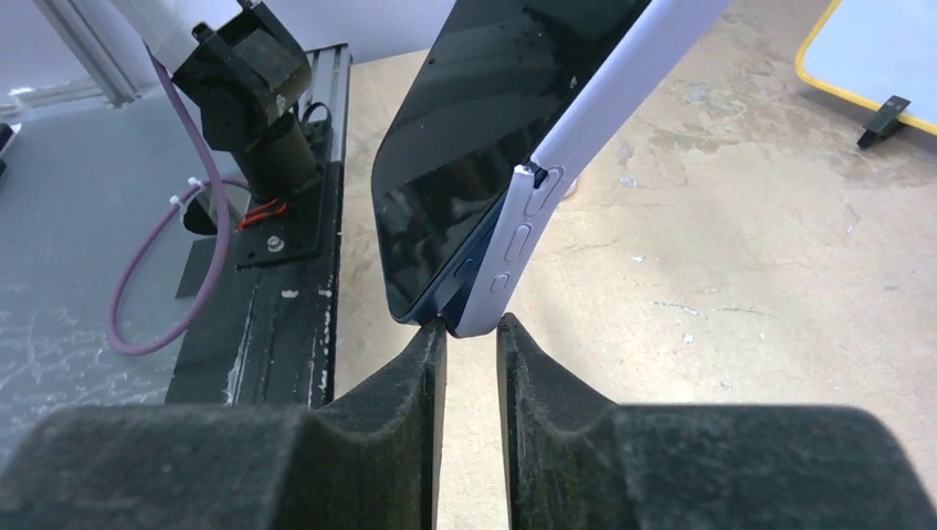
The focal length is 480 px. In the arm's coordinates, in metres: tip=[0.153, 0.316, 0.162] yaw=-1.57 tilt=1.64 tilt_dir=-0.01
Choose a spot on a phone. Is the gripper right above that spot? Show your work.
Phone: pixel (541, 71)
Where the gripper would land: (472, 321)
Offset right in the picture ≈ 0.025 m
Offset up in the picture ≈ 0.002 m
Picture right, in the arm's axes = (cos(yaw), sin(yaw)) = (cos(-1.57), sin(-1.57)) = (0.001, -1.000)
Picture up, in the arm's axes = (-sin(yaw), cos(yaw)) = (1.000, 0.001)
Move = offset right * picture right + offset up * picture up = 0.025 * (0.001, -1.000) + 0.002 * (1.000, 0.001) = (0.002, -0.025) m
Target = tip + move = (0.153, 0.316) + (0.002, -0.025) = (0.155, 0.291) m
Distance to move = sqrt(0.002^2 + (-0.025)^2) = 0.025 m
Lined up (within 0.02 m)? 0.025 >= 0.02, so no
